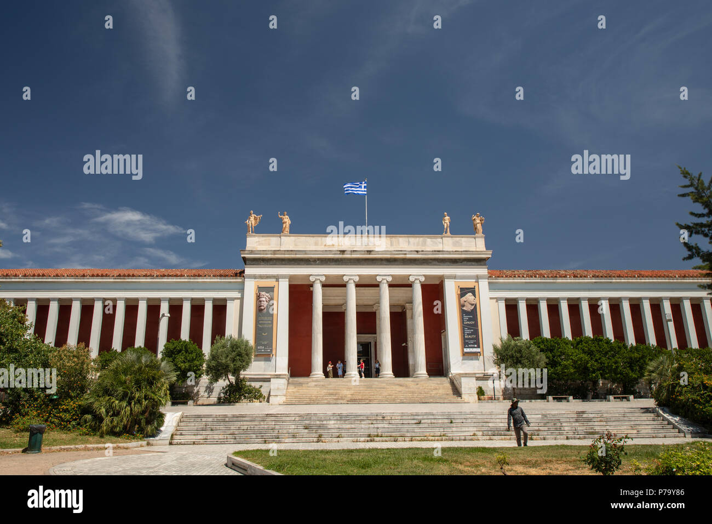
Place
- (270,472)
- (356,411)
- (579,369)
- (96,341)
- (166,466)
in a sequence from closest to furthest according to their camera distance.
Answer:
(270,472) < (166,466) < (356,411) < (579,369) < (96,341)

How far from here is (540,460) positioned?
11578 millimetres

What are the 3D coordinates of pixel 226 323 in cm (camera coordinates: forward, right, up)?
(3566, -979, -465)

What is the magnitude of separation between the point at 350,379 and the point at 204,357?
9758 mm

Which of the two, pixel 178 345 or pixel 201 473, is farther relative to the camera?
pixel 178 345

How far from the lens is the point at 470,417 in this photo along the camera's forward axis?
20.2 m

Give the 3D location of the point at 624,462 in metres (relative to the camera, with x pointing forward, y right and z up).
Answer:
(11.14, 6.33, -4.73)

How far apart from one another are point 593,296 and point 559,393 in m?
10.3

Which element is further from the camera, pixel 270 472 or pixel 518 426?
pixel 518 426

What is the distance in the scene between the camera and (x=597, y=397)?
3130 cm

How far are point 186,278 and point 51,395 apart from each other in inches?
656

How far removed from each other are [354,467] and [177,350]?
22.6m

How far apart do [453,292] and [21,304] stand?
32491mm

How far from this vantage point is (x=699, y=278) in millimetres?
36625

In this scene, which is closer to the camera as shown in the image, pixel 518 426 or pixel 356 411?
pixel 518 426

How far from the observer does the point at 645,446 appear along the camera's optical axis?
1449 centimetres

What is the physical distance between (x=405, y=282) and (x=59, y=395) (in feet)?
77.2

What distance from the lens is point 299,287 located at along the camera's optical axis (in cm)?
3841

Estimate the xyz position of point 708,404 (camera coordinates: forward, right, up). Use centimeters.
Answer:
(1845, 1380, -556)

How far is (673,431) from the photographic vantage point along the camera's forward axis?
61.4 ft

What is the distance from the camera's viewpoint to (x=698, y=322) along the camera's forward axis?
128 ft

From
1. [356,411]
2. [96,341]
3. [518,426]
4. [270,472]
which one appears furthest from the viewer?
[96,341]
